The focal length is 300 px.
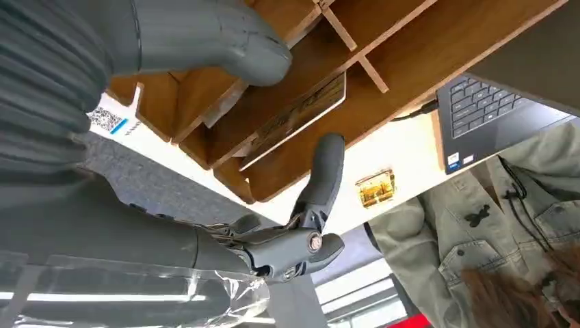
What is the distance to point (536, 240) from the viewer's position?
2.073 ft

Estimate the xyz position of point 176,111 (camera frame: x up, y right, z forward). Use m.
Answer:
(0.033, -0.068, 0.177)

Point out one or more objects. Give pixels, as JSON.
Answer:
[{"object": "card", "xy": [295, 118]}]

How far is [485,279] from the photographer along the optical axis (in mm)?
633

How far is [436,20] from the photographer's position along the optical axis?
0.144 metres

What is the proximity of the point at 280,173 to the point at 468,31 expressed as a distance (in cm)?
11.8

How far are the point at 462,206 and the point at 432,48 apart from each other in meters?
0.672

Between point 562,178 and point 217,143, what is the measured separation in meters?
0.860

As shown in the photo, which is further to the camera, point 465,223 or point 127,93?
point 465,223

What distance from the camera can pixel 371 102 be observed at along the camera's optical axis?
0.504 feet

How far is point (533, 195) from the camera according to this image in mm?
693

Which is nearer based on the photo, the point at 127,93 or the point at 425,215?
the point at 127,93

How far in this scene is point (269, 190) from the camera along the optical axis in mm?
179

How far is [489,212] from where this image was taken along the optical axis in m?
0.671

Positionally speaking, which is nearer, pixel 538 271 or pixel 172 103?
pixel 172 103

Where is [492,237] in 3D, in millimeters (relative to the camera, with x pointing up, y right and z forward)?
(-159, 450, 655)

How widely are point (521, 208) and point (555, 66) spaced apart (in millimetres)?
641

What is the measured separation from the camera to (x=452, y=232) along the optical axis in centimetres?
70.5
